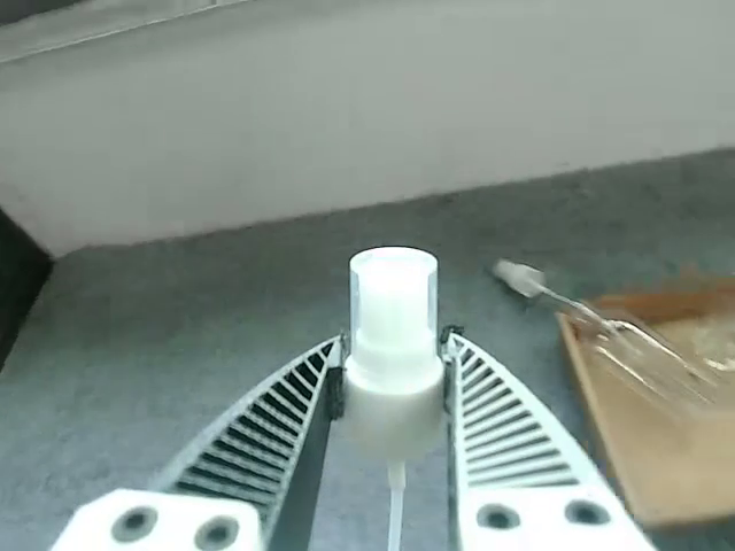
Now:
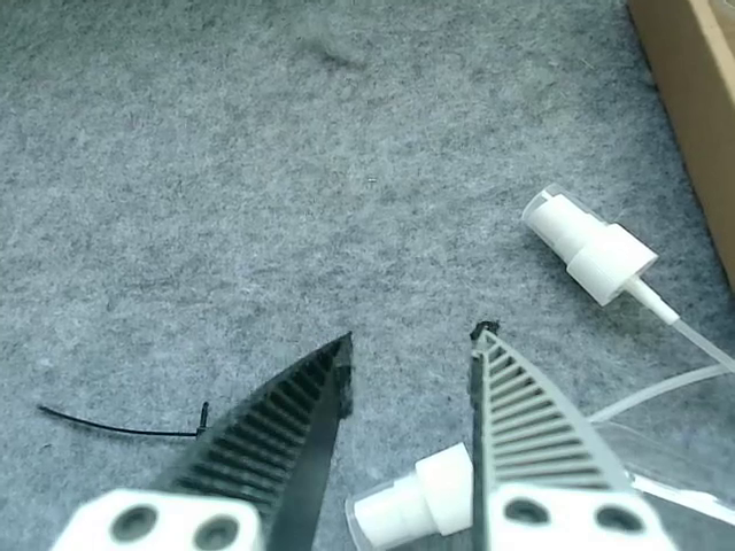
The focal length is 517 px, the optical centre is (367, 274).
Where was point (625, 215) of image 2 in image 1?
hidden
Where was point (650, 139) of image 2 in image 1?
[579, 425]
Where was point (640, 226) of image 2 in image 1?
hidden
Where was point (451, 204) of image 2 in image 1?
hidden
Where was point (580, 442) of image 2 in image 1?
on the gripper
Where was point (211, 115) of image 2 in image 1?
hidden
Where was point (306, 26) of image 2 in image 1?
hidden
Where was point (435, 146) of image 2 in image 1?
hidden
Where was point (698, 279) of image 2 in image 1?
hidden
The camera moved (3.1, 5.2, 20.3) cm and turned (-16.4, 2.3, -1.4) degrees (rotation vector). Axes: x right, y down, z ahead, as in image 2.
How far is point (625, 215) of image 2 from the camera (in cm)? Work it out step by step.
Same point in image 1: hidden, so can't triangulate
Estimated depth ≈ 18.6 cm
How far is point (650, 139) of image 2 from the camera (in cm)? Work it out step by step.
Same point in image 1: (579, 425)
Lens distortion: small
Corrected for the turn = (579, 425) rotated by (16.4, -2.3, 1.4) degrees = (545, 276)
Disparity in y = 276 − 139 = 137 px
Pixels from centre = 276 − 274 = 2 px
Depth = (focal length × move down − pixels from centre × move ahead) / disparity = (517 × 5.2 − 2 × 20.3) / 137 = (2688.4 − 40.6) / 137 = 2647.8 / 137 = 19.3 cm
